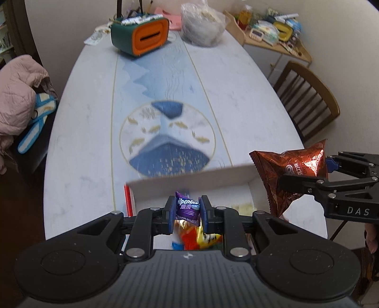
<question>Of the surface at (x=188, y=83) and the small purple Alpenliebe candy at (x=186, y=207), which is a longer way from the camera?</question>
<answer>the surface at (x=188, y=83)</answer>
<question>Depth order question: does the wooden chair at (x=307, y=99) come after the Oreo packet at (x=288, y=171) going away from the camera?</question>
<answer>yes</answer>
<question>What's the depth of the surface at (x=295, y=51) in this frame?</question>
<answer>34.9 inches</answer>
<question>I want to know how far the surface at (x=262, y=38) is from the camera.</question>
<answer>31.2 inches</answer>
